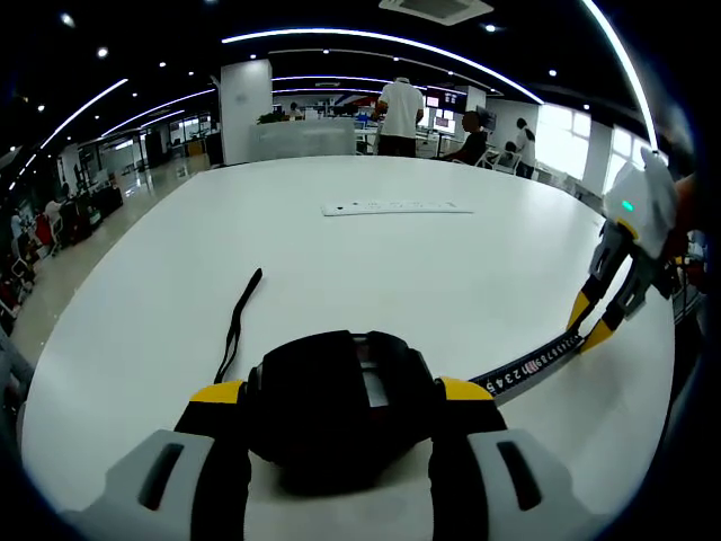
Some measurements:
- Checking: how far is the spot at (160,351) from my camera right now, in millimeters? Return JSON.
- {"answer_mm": 150}
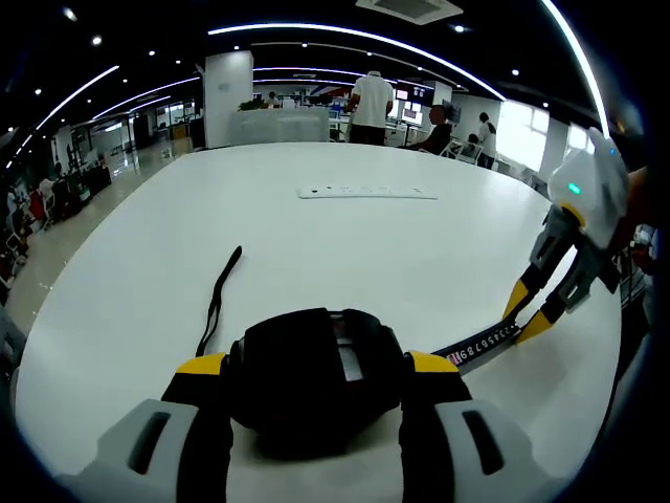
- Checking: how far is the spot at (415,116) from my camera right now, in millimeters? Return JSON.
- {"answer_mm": 3242}
